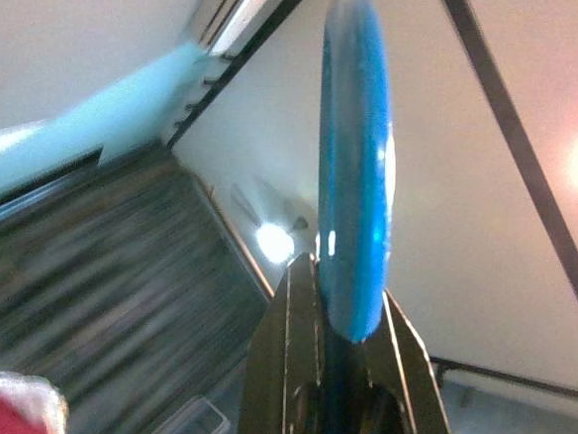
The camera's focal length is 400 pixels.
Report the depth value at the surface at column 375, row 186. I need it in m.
0.062
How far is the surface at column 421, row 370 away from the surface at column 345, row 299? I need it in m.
0.017
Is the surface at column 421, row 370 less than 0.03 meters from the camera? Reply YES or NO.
NO
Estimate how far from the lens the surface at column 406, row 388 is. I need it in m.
0.064
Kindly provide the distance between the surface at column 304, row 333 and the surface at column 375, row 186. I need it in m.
0.030
